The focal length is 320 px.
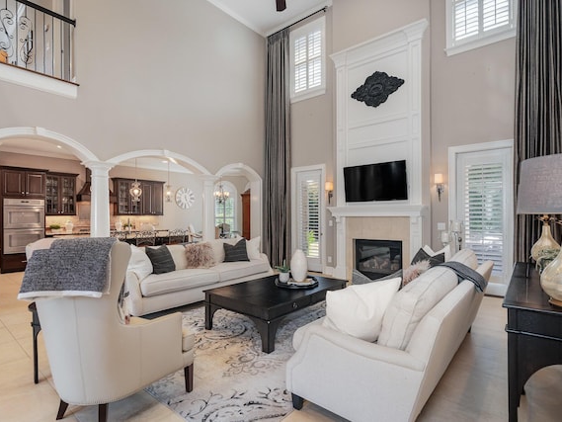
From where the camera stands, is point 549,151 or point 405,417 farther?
point 549,151

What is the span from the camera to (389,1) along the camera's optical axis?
20.1 ft

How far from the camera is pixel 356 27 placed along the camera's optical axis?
21.4ft

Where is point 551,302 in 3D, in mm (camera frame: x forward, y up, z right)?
(1666, -475, 1397)

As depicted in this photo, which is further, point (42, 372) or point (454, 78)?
point (454, 78)

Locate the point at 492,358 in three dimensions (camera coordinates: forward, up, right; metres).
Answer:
(2.96, -1.35, 1.94)

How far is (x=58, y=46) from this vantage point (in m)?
5.94

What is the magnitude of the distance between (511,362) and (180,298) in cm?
372

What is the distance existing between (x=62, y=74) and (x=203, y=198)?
325 cm

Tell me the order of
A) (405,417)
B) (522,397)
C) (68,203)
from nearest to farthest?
(405,417) → (522,397) → (68,203)

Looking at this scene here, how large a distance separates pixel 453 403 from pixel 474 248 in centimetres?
376

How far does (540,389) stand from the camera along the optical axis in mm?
2396

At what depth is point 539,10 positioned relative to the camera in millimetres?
4620

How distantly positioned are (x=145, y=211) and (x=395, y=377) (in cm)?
978

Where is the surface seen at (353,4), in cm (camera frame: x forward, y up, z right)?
(656, 422, 147)

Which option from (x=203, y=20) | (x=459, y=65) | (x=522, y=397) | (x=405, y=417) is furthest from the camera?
(x=203, y=20)

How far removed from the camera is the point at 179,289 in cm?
432

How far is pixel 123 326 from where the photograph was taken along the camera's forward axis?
1.89m

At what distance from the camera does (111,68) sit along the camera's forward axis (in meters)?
5.41

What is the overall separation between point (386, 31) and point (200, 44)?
150 inches

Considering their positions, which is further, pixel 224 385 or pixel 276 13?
pixel 276 13

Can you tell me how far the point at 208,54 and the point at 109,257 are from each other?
6.49 m

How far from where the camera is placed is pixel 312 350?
1958mm
